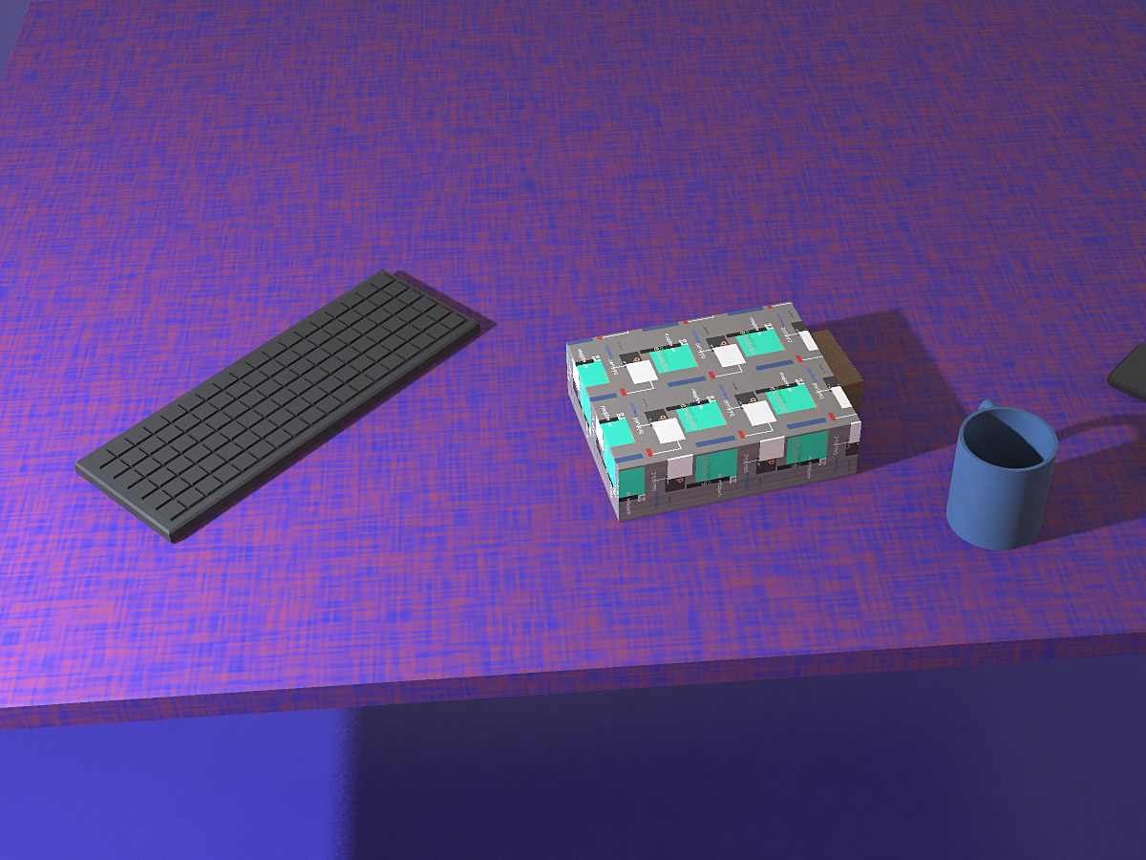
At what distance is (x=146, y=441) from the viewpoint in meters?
1.44

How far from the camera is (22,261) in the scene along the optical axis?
5.491 feet

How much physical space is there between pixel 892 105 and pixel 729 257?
1.098 feet

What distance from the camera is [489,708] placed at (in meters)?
2.19

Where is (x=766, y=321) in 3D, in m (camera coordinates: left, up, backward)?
(-0.168, 0.094, -1.474)

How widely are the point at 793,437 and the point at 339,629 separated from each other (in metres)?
0.39

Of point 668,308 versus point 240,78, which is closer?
point 668,308

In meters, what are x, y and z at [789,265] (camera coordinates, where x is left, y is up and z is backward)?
(-0.208, 0.158, -1.634)

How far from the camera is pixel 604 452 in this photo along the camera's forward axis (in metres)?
1.39

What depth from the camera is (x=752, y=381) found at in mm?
1415

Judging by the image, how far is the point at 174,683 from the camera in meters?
1.27

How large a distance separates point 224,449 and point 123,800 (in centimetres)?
84.2

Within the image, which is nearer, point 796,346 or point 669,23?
point 796,346

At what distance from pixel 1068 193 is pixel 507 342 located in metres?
0.60

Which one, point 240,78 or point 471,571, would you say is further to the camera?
point 240,78

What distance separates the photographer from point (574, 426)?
4.817 ft

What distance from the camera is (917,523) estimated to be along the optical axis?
1369 mm
